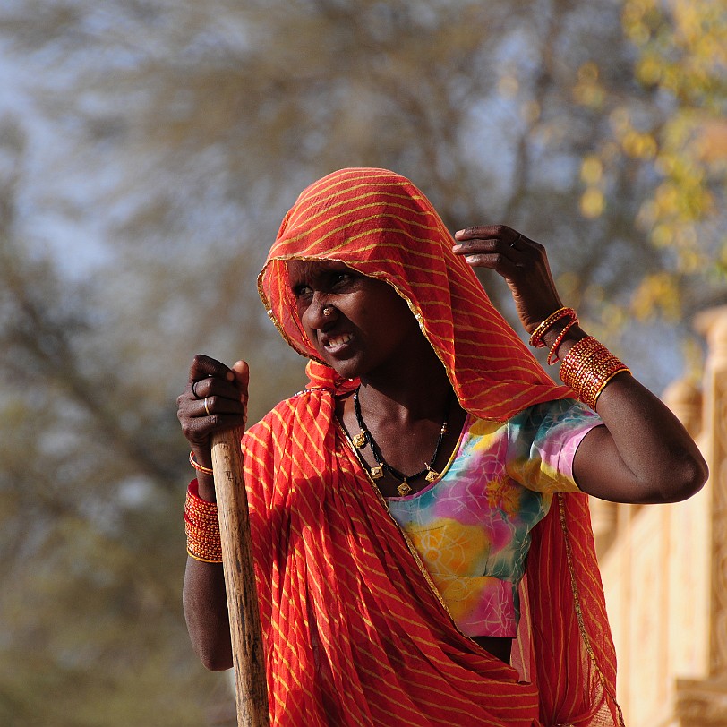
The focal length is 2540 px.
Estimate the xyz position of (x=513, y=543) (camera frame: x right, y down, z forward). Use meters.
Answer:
(0.33, 0.39, 5.53)

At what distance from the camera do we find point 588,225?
113 ft

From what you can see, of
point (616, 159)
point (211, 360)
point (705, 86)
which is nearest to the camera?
point (211, 360)

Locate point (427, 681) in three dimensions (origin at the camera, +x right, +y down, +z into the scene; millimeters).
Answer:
(134, 667, 5328)

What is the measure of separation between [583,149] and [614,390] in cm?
2878

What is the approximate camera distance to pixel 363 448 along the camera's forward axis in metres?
5.79

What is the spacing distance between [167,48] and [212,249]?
3.75 metres

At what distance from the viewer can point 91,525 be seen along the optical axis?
124 feet

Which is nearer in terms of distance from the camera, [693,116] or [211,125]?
[693,116]

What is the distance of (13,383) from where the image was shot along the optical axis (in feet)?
128

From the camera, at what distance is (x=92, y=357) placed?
3831 centimetres

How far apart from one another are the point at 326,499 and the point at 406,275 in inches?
22.4

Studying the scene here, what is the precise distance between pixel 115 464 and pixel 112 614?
231 centimetres

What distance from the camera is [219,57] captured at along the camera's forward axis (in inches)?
1444

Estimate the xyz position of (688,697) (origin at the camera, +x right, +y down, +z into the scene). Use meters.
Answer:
(1.47, 1.51, 11.48)

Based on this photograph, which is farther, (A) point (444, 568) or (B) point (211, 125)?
(B) point (211, 125)

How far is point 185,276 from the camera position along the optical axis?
35446 mm

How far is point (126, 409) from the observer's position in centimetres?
3747

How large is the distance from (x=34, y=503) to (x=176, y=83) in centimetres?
674

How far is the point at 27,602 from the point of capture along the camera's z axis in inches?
1458

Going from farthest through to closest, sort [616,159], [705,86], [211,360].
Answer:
1. [616,159]
2. [705,86]
3. [211,360]

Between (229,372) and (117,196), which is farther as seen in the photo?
(117,196)

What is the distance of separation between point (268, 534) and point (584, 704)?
82cm
